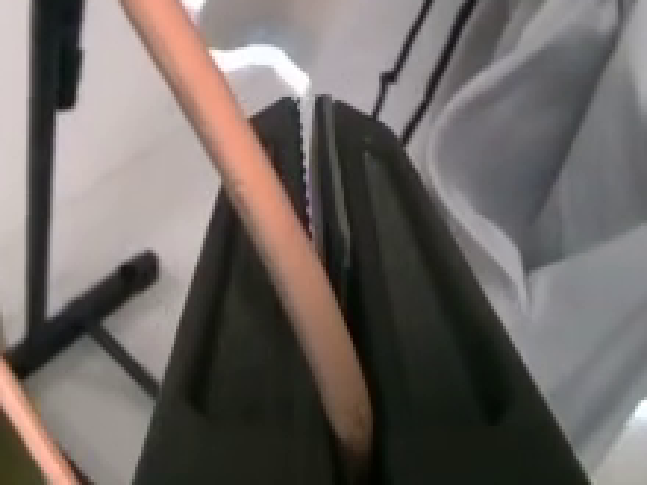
Of the spot at pixel x=342, y=383 and the spot at pixel x=148, y=107, the camera is closer to the spot at pixel x=342, y=383.
The distance from the camera to the spot at pixel x=1, y=163 is 131.9 cm.
The distance between the lens and the spot at pixel x=122, y=395 is 117.7 cm.
The spot at pixel x=333, y=204 has a depth from the camera of 10.8 cm.
From where the picture was taken, the spot at pixel x=604, y=124 is about 32.3 cm away.
The spot at pixel x=463, y=310 appears at a camera distance of 9.6 cm.
